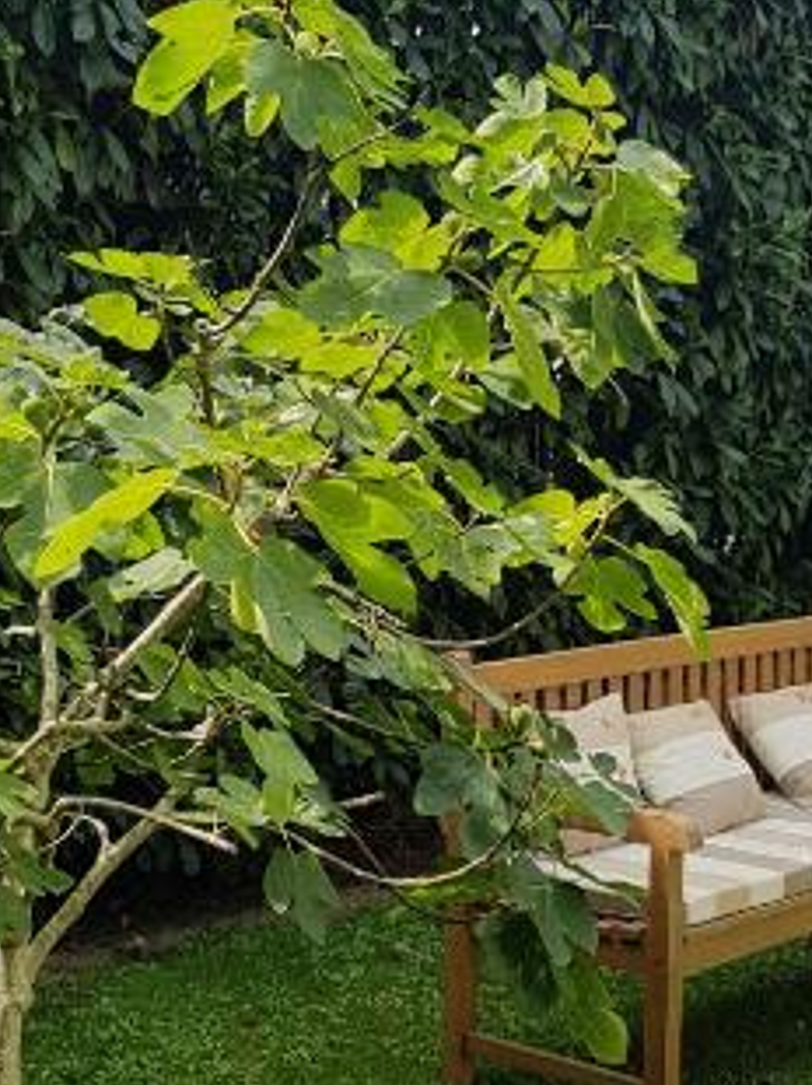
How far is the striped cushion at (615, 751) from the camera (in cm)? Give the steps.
Edges: (590, 701), (606, 846)
True size ≈ 33.4 cm
Size in pixels = √((606 - 590)² + (846 - 701)²) = 146 px
Focal length ≈ 1950 px
Distance from the camera = focal length · true size / size in pixels = 1950 · 33.4 / 146 = 446.1 cm
